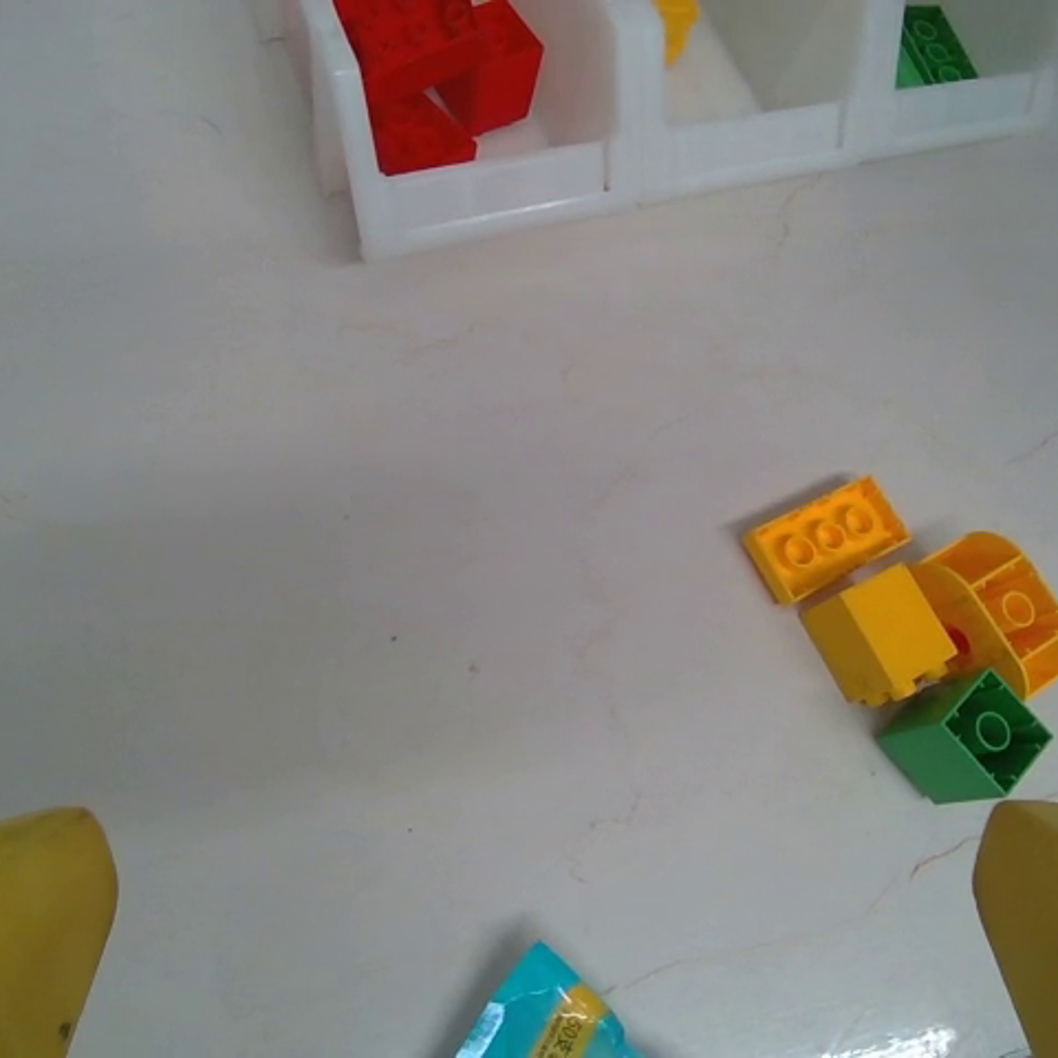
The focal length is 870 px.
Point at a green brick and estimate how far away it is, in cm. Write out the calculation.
Location: (964, 739)
Opposite edges: (915, 786), (1015, 696)
Size in pixels = √((1015 − 915)² + (786 − 696)²) = 135 px
Physical size ≈ 4.8 cm
Depth = focal length × physical size / size in pixels = 870 × 4.8 / 135 = 30.9 cm
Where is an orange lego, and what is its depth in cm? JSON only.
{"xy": [843, 530], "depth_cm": 34.1}
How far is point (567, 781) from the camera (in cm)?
29.7
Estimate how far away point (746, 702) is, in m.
0.320
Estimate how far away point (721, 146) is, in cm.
36.7
